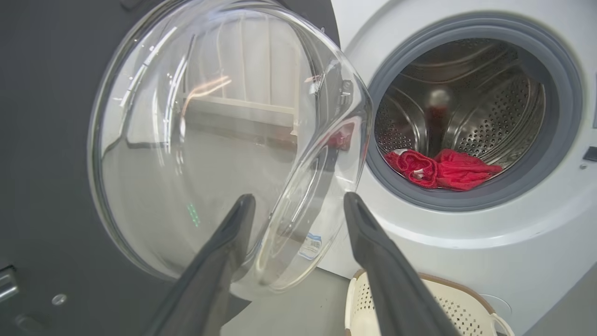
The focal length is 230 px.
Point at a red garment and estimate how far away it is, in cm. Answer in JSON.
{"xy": [463, 171], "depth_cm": 47.5}
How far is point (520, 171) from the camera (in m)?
0.39
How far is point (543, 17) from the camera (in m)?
0.29
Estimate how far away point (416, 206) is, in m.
0.50
